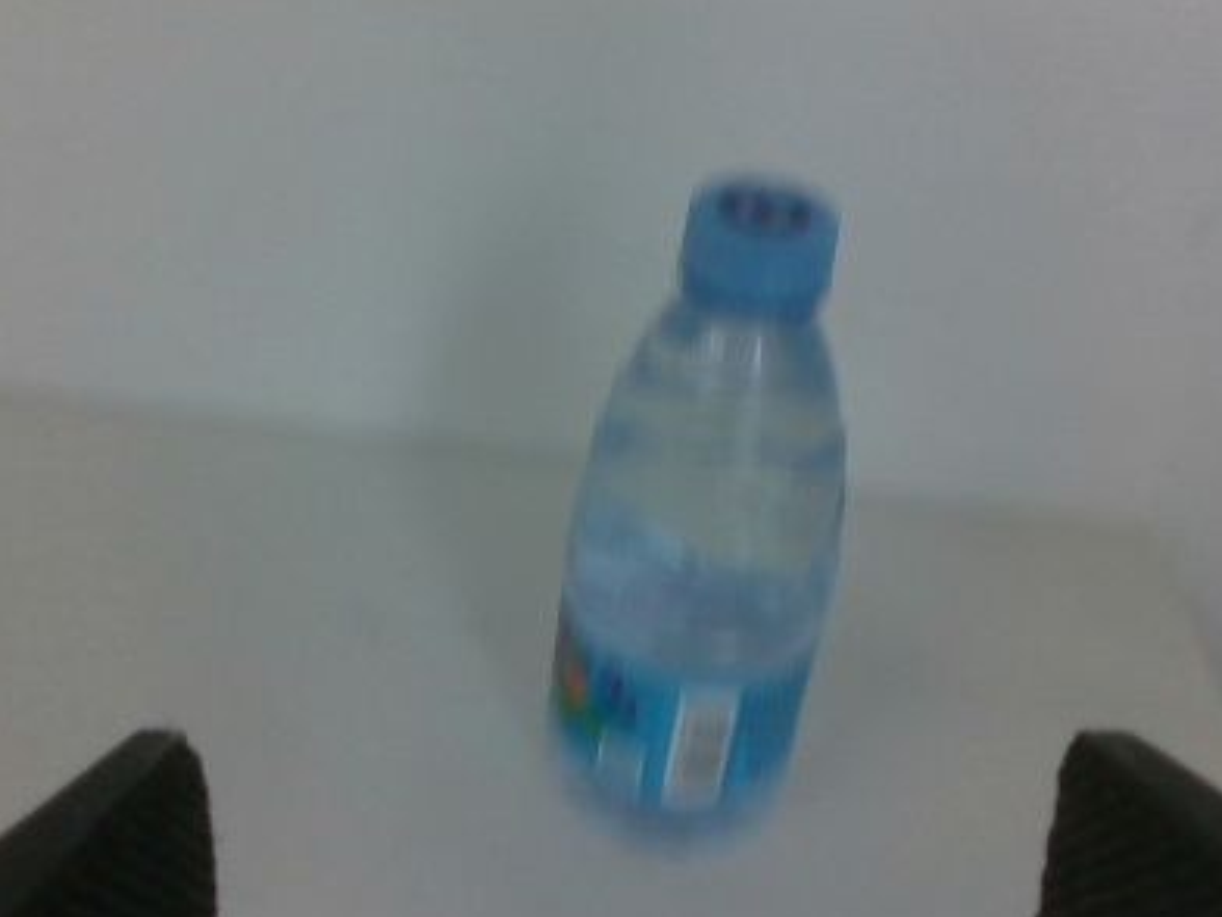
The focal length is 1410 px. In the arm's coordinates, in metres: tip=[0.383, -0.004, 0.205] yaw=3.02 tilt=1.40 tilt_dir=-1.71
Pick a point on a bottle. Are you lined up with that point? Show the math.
Bottle: at (718, 569)
Going straight down, the gripper lands: below the picture
Gap right in the picture ~ 0.036 m
Gap up in the picture ~ 0.176 m
Picture right, in the arm's axes = (cos(yaw), sin(yaw)) = (cos(3.02), sin(3.02)) = (-0.993, 0.121)
Picture up, in the arm's axes = (-sin(yaw), cos(yaw)) = (-0.121, -0.993)
Move = gap right * picture right + gap up * picture up = 0.036 * (-0.993, 0.121) + 0.176 * (-0.121, -0.993) = (-0.057, -0.170) m
New position = tip + move = (0.383, -0.004) + (-0.057, -0.170) = (0.326, -0.174) m
Length of the move = sqrt((-0.057)**2 + (-0.170)**2) = 0.179 m
Lined up (within 0.02 m)? 0.179 >= 0.02, so no
